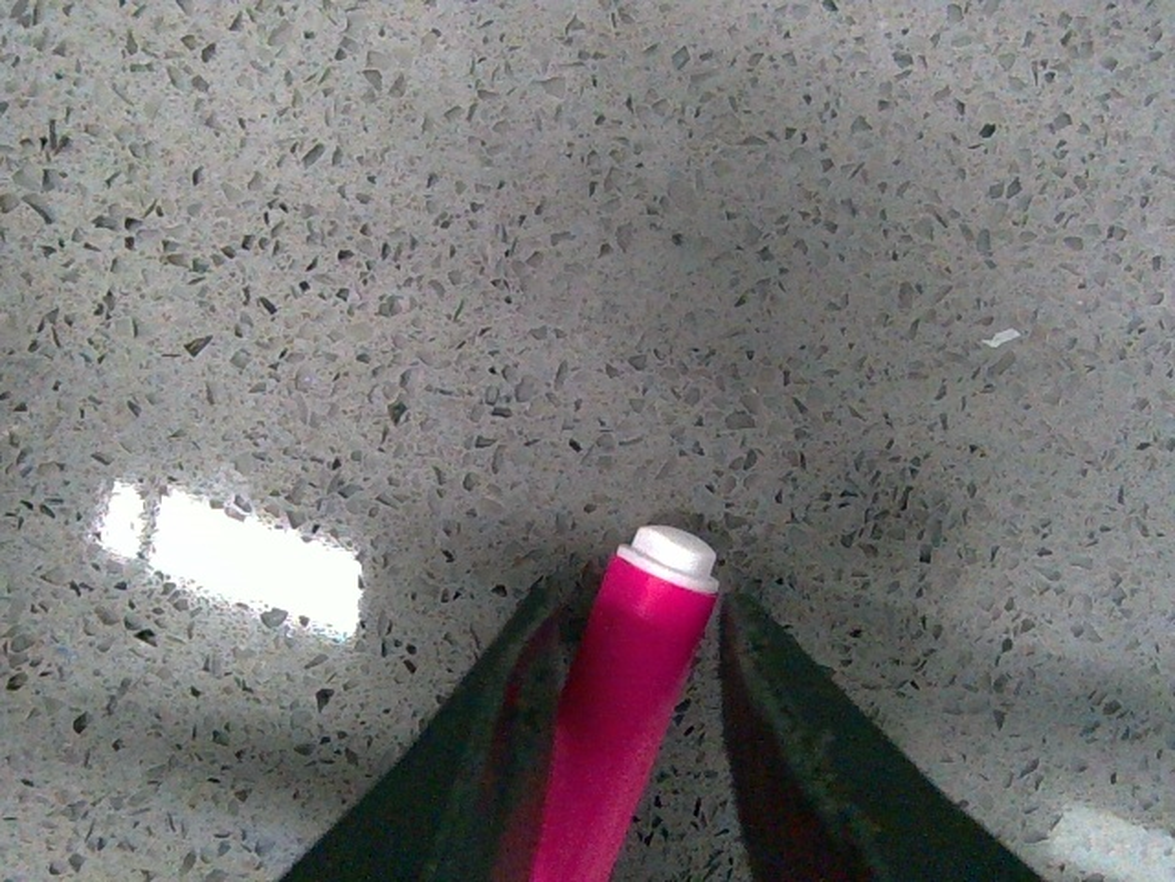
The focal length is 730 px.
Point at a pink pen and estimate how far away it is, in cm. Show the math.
Location: (658, 592)
Edge pixels: (565, 690), (666, 728)
Size in pixels = √((666 - 565)² + (728 - 690)²) = 108 px
Actual size ≈ 1.4 cm
Distance from the camera = focal length · actual size / size in pixels = 730 · 1.4 / 108 = 9.5 cm
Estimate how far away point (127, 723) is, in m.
0.10
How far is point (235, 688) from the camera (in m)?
0.10
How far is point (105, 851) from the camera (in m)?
0.10
